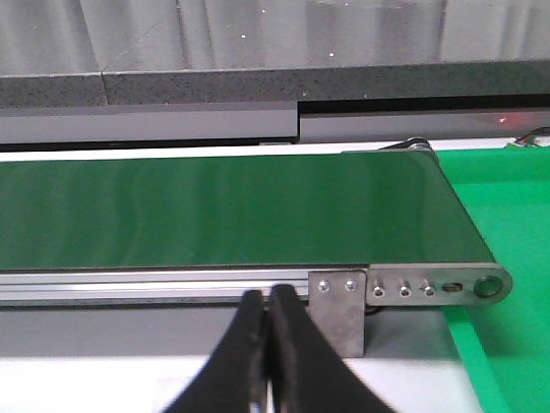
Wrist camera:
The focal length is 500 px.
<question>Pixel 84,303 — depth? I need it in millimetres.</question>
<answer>That's 314 mm.</answer>
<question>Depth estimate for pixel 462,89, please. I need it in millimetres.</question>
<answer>Roughly 553 mm from the viewpoint.</answer>
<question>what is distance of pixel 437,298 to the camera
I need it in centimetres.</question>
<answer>29.4 cm or so.</answer>
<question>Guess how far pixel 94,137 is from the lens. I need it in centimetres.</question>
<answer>60.4 cm, roughly.</answer>
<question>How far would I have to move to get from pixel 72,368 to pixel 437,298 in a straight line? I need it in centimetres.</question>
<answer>My estimate is 23.1 cm.</answer>
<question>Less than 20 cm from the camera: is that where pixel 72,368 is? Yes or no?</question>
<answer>No.</answer>
